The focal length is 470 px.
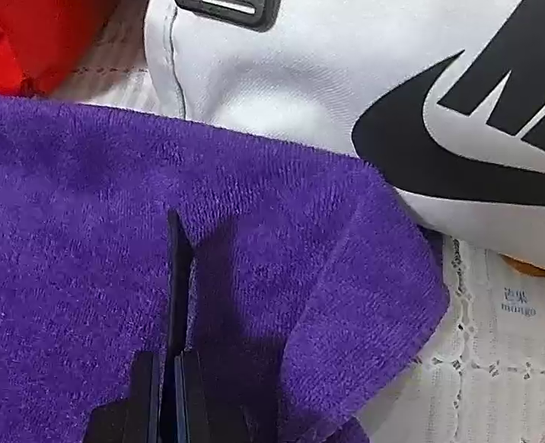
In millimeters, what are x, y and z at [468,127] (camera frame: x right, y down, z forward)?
(55, -26, 120)

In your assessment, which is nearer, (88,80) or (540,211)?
(540,211)

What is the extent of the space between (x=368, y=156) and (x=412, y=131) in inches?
0.69

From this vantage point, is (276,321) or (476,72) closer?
(476,72)

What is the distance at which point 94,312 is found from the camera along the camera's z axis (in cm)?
14.7

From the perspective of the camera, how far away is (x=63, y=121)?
149 millimetres

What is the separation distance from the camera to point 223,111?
15.1 centimetres

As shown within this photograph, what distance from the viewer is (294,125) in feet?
0.471

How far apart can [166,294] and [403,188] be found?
0.274 feet

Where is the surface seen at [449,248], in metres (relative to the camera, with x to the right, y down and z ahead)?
(0.068, 0.009, 0.170)

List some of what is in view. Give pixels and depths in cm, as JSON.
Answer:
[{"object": "grey Nike bag", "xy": [460, 33], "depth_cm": 10.6}]

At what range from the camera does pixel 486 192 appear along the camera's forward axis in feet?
0.434

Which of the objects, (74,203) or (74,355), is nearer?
(74,355)

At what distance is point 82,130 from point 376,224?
101 millimetres

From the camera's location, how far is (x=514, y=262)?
169mm

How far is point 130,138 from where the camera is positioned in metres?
0.149

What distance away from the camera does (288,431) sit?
105 millimetres

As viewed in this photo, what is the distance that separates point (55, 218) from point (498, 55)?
156mm
